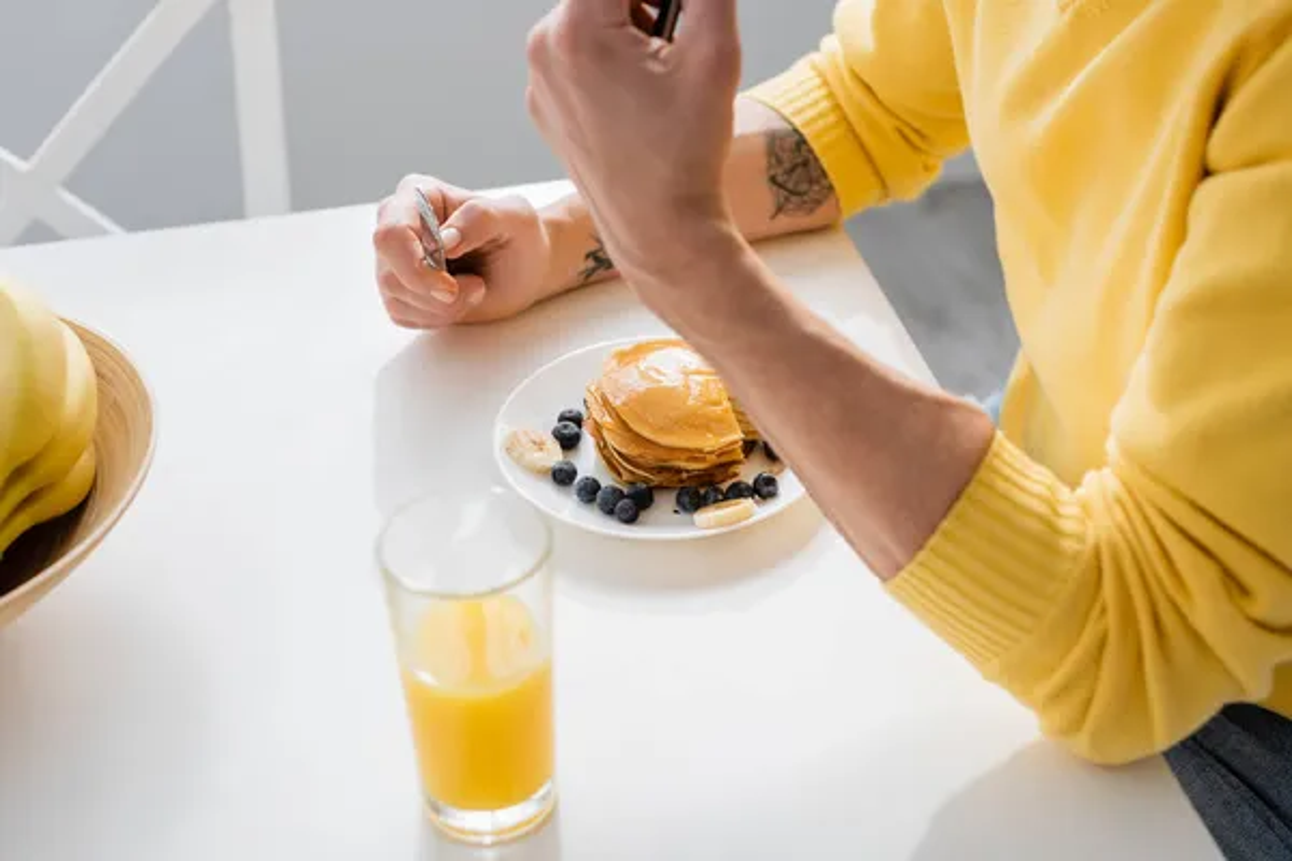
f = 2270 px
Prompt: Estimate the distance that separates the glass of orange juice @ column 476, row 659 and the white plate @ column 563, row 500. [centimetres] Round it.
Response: 23 centimeters

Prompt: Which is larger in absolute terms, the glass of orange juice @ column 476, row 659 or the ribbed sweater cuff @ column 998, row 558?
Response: The glass of orange juice

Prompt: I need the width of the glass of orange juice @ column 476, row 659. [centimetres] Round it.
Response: 7 centimeters

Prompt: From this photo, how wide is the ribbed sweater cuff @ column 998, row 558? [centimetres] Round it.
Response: 7 centimeters

